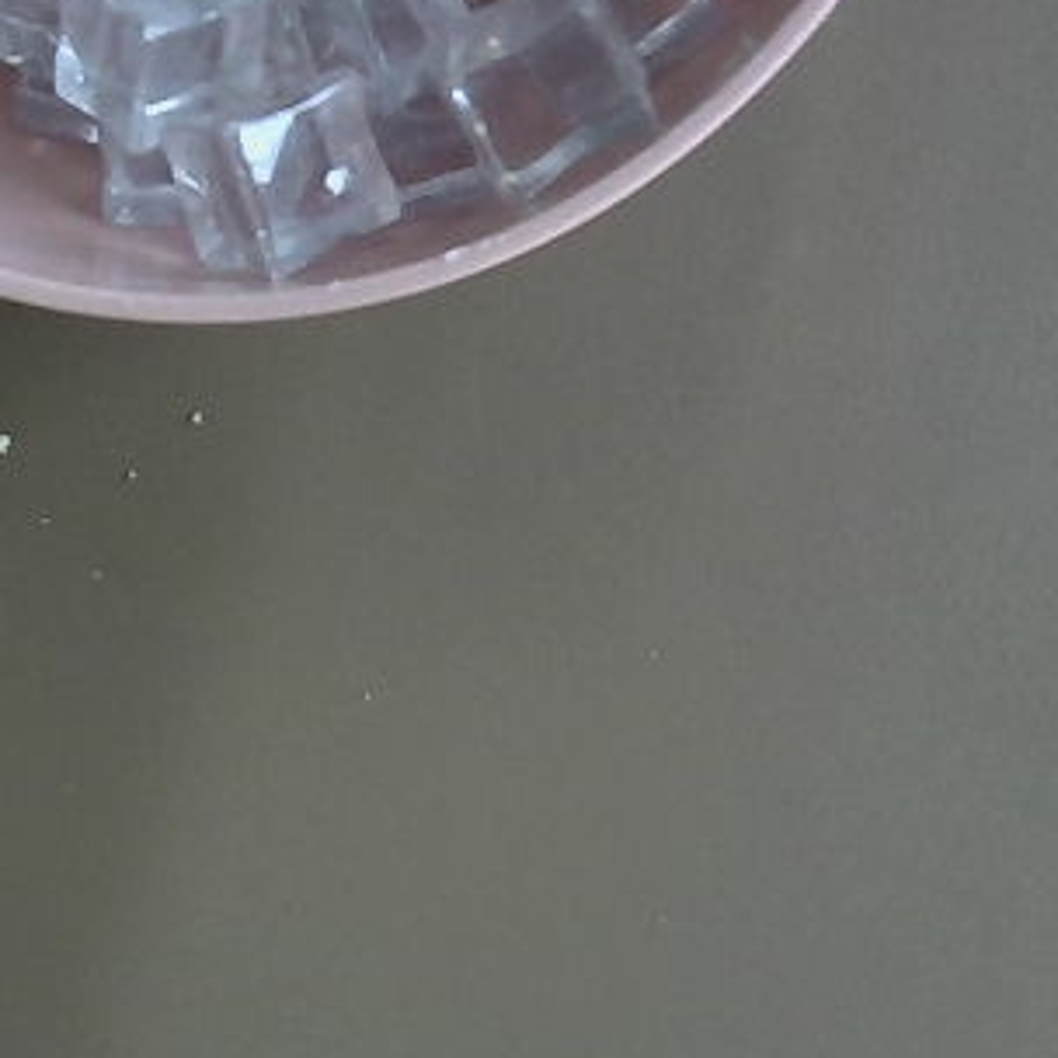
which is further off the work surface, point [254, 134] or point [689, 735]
point [254, 134]
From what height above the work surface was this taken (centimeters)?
29.4 cm
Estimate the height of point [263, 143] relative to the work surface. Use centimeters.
7.8 cm
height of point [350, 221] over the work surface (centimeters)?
7.0 cm
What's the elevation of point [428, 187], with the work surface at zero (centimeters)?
6.7 cm
